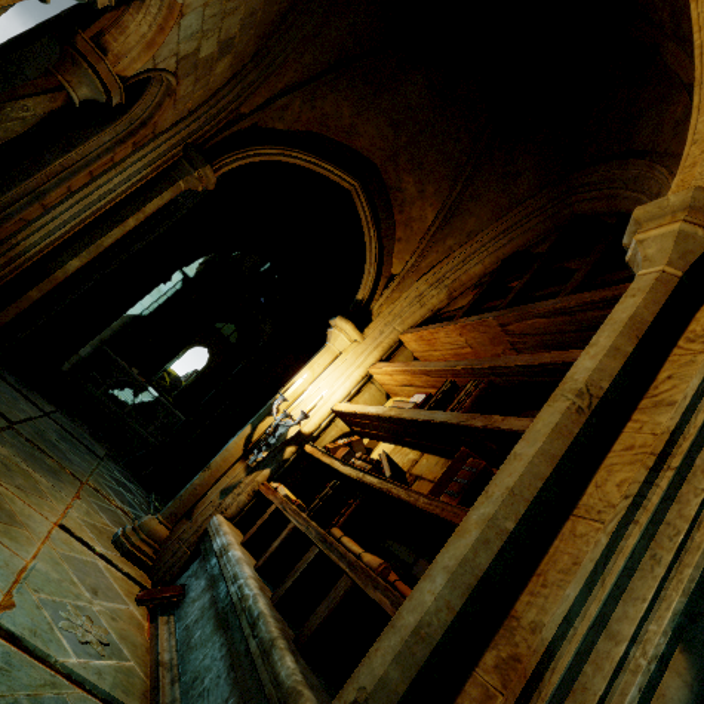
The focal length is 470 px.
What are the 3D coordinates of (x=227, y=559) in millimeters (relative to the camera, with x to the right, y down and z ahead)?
(-918, 1557, 3577)

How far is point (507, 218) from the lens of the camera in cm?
504

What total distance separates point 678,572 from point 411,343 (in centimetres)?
417

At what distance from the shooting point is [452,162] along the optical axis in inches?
223

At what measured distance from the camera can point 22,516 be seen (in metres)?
3.73

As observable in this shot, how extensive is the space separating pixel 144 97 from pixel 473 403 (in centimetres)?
375

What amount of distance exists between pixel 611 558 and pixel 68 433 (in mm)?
7782

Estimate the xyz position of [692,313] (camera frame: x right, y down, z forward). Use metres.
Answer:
(1.35, -0.15, 1.79)

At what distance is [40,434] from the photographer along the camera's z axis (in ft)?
20.0

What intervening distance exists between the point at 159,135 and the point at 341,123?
207 centimetres

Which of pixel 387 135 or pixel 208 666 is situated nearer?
pixel 208 666

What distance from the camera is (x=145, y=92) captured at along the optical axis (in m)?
4.18

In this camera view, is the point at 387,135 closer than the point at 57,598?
No

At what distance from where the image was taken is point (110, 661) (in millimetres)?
2811

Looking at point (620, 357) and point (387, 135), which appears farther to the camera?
point (387, 135)

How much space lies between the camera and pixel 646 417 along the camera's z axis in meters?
1.55

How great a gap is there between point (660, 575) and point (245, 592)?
8.08 ft

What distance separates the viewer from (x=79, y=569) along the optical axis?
3.66m

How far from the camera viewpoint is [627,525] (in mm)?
1303

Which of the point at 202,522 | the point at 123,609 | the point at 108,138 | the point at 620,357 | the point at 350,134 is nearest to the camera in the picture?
the point at 620,357

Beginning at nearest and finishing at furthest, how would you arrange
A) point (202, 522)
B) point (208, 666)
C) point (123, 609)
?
point (208, 666) < point (123, 609) < point (202, 522)

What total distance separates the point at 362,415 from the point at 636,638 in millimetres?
3292

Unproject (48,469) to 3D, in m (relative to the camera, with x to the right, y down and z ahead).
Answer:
(-3.23, 1.26, 5.27)
